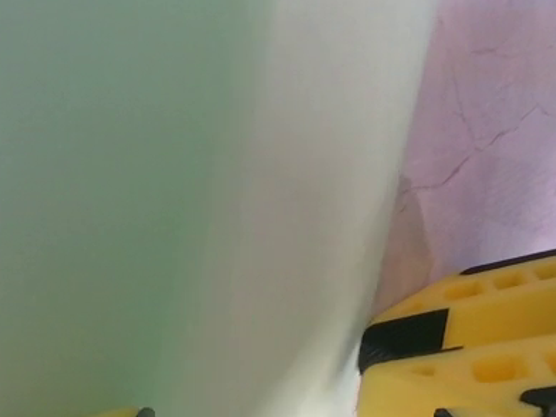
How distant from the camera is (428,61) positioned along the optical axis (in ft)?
0.422

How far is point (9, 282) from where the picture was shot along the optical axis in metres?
0.078

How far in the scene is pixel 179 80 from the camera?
8.7 cm

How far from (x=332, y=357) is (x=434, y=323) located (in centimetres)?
2.7

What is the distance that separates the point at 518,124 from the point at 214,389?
120 millimetres

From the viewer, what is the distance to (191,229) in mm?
96

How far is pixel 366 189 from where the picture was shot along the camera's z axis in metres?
0.126

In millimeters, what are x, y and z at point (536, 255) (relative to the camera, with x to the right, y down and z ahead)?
(73, 13, 155)

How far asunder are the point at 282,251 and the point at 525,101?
0.100 m

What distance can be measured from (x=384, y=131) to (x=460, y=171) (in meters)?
0.038

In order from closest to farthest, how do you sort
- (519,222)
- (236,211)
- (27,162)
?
(27,162) < (236,211) < (519,222)

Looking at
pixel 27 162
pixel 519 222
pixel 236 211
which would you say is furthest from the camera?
pixel 519 222

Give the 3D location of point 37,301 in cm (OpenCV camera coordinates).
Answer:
(-3.5, 1.3, 8.1)

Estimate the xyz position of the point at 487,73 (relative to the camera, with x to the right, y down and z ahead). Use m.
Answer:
(0.055, -0.036, 0.147)

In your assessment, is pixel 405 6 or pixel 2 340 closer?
pixel 2 340

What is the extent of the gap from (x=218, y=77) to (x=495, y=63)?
3.58 inches

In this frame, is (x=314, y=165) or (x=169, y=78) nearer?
(x=169, y=78)

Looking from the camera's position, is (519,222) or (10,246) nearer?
(10,246)

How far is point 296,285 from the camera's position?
11.9cm

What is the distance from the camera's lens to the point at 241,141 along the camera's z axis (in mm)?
98

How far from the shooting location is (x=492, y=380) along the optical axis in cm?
11.0

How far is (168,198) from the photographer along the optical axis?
0.300 ft
